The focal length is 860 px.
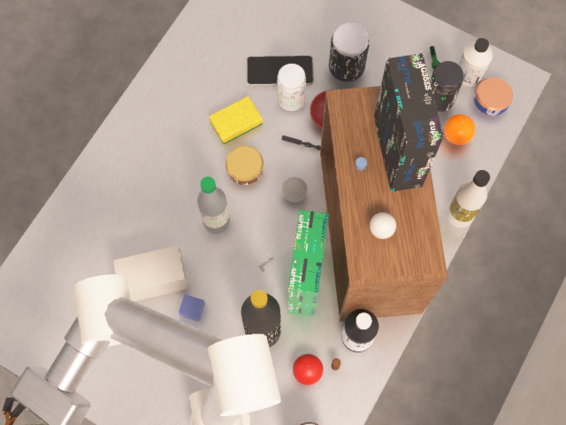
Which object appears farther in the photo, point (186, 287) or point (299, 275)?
point (186, 287)

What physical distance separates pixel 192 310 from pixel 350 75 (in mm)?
650

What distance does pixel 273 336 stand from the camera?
1735 mm

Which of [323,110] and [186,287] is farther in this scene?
[323,110]

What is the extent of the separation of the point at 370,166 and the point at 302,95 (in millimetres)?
381

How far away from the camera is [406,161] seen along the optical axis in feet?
4.828

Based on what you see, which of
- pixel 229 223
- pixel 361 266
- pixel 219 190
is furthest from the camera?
pixel 229 223

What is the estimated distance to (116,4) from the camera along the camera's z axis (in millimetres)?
3042

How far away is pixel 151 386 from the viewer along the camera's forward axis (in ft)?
5.900

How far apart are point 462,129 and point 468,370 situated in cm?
98.0

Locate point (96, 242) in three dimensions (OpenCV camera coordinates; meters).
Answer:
(-0.409, 0.065, 1.901)

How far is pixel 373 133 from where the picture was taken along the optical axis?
5.402 ft

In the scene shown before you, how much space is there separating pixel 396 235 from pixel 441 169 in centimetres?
42.8

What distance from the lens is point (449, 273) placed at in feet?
8.930

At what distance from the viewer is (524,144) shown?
9.398ft

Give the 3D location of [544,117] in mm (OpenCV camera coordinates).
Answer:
(876, -319, 2897)

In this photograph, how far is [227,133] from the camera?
1.953 metres

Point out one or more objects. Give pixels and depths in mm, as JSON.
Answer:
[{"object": "box", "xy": [407, 122], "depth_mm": 1402}, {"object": "bottle", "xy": [359, 330], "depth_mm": 1695}]
